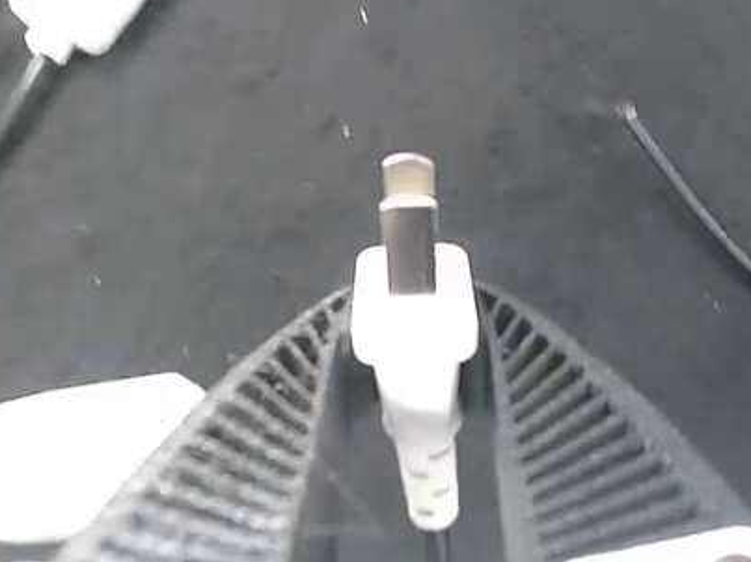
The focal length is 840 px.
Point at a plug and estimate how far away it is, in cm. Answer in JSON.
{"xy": [416, 321], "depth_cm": 11.5}
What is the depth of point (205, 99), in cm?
25.0
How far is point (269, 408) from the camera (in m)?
0.10
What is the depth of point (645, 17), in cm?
24.3
